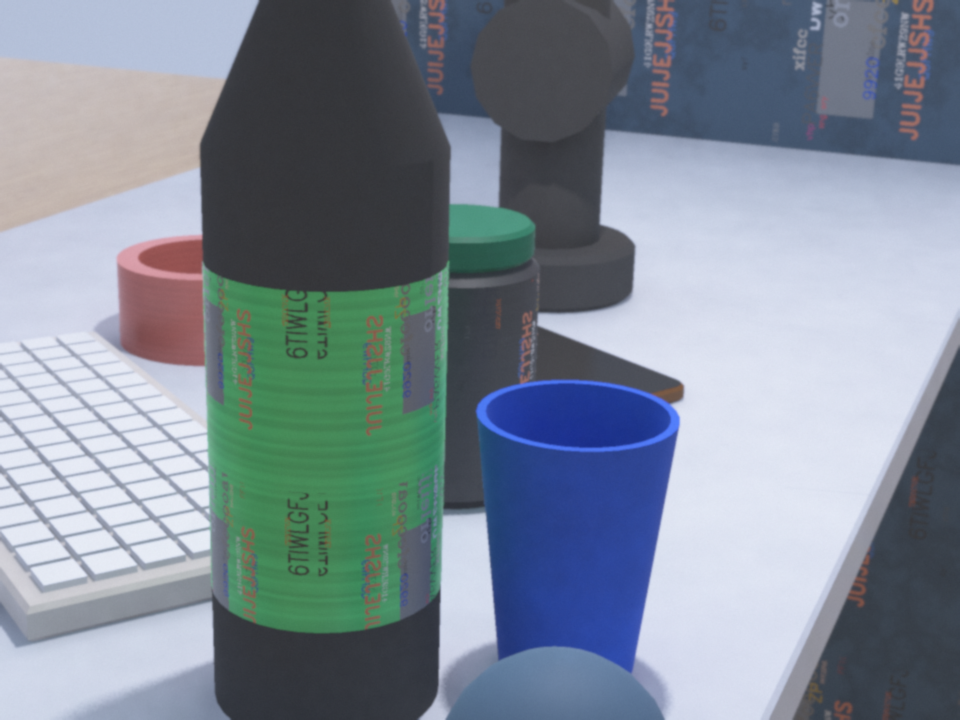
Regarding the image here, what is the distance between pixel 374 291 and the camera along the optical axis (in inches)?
18.33

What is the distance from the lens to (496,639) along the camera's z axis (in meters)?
0.561

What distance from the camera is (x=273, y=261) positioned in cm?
46.0

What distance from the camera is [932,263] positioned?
1.110 meters

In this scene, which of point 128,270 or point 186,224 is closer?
point 128,270

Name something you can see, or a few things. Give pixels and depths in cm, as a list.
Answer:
- cup (573,512): 51.2 cm

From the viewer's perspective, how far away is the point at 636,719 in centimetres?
42.0

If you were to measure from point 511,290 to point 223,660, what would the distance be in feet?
0.694

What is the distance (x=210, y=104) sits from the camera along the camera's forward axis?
524.2cm

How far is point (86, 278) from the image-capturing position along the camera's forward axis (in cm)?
101.4

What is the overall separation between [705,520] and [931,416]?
90.3 cm

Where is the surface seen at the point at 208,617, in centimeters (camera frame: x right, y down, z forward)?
(-10.0, 9.5, 58.8)

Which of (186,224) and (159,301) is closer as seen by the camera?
(159,301)

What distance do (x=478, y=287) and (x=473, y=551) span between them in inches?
4.22

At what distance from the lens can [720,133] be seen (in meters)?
1.524

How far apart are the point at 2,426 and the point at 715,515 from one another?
0.320 m

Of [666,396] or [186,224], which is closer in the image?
[666,396]

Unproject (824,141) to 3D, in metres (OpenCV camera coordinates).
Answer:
(0.321, -0.203, 1.488)
